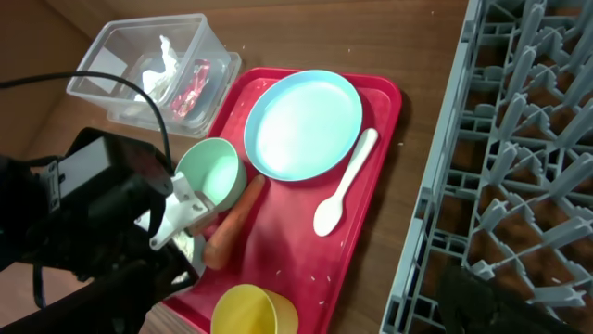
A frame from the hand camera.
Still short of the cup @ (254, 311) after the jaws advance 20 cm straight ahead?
no
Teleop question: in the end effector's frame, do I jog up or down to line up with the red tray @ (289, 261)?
In the end effector's frame, pointing straight at the red tray @ (289, 261) requires the gripper to move down.
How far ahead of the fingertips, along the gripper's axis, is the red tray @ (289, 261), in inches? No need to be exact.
The red tray @ (289, 261) lies ahead of the gripper tips, along the gripper axis, by 9 in.
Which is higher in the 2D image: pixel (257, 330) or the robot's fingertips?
The robot's fingertips are higher in the 2D image.
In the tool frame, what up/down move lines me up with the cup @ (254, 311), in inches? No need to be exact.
In gripper coordinates, the vertical correction needed to align with the cup @ (254, 311) is 9 in down.
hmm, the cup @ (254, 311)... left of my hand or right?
In the photo, the cup @ (254, 311) is found to the left of the gripper.
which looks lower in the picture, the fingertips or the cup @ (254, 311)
The cup @ (254, 311) is lower in the picture.
